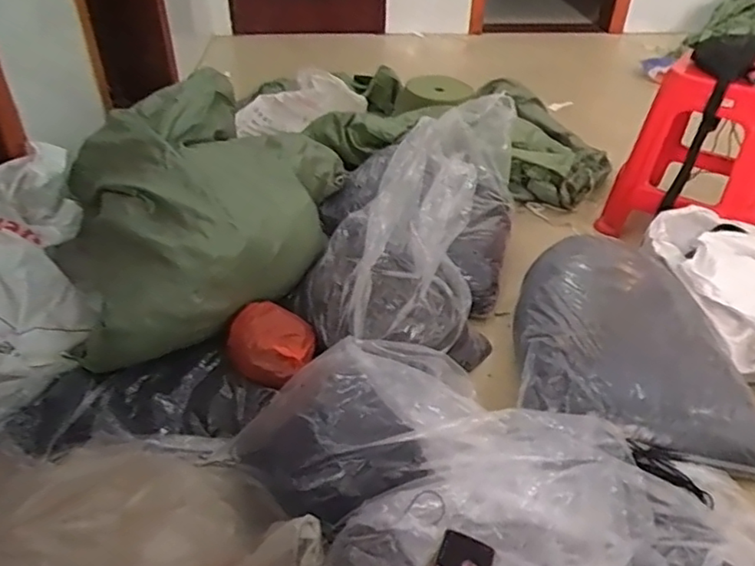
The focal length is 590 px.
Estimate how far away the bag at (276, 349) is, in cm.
111.3
